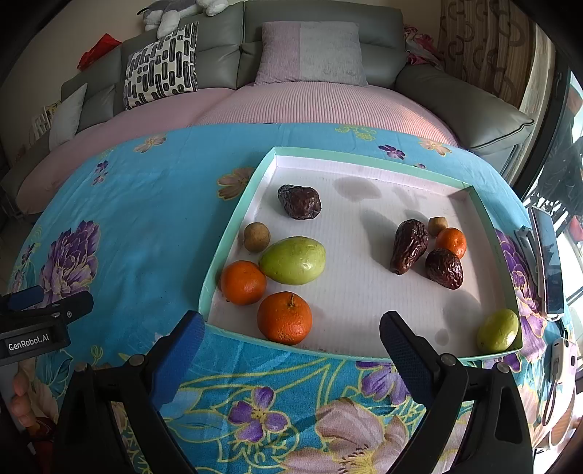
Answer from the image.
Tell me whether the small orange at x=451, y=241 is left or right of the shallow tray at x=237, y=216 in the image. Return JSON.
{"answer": "right"}
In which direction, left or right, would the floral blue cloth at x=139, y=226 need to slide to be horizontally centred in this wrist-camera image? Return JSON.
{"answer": "right"}
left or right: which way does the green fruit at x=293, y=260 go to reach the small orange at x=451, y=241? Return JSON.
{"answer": "right"}
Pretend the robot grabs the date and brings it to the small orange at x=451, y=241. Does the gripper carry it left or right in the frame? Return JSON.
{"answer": "right"}
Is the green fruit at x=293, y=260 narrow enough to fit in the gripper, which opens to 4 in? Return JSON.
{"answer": true}
